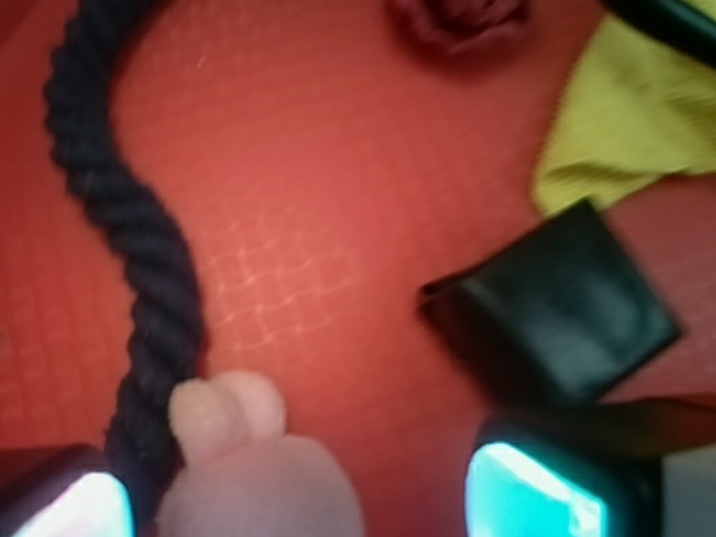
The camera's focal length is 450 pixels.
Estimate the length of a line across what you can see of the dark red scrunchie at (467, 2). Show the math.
True span ≈ 4.1 cm
Opposite edges: (388, 7), (530, 7)
Span in pixels = 530 − 388 = 142 px
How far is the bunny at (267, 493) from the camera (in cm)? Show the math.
True span ≈ 3.8 cm
Opposite edges: (167, 493), (355, 493)
Span in pixels = 355 − 167 = 188 px
Distance from the camera = focal length × true span / span in pixels = 450 × 3.8 / 188 = 9.1 cm
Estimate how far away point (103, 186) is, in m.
0.111
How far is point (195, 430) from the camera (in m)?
0.093
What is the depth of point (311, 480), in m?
0.092
